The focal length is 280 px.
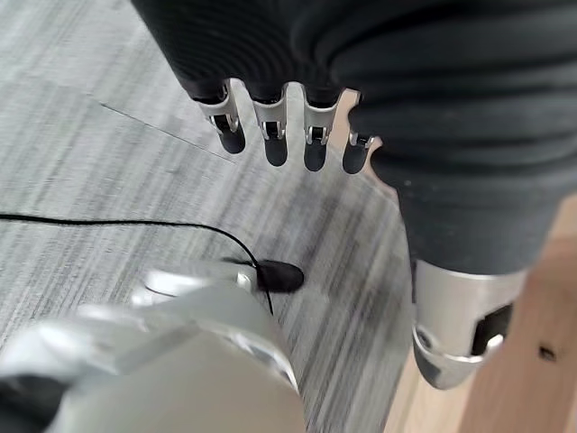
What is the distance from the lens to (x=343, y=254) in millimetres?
622

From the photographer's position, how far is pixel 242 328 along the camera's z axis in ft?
0.61

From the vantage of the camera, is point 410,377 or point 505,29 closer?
point 505,29

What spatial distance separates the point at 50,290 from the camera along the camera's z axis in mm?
538

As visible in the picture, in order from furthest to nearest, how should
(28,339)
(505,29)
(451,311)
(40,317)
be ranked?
(40,317) → (28,339) → (451,311) → (505,29)

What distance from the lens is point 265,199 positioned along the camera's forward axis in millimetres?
614

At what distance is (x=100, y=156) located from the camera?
1.909 feet

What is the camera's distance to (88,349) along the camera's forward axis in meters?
0.13

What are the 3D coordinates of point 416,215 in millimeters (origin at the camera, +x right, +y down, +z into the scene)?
(27, -4, 64)

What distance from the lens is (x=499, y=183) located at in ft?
0.17

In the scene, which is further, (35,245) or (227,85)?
(35,245)

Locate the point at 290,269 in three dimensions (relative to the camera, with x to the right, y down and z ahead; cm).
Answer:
(-0.7, 7.8, 59.5)

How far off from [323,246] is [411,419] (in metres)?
0.36

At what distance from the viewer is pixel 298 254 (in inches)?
23.95

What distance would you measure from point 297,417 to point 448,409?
0.52 meters

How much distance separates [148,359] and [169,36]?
12.8 centimetres

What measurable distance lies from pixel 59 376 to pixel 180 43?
0.13 metres

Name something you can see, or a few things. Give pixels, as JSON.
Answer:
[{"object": "carpet", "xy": [108, 171]}]
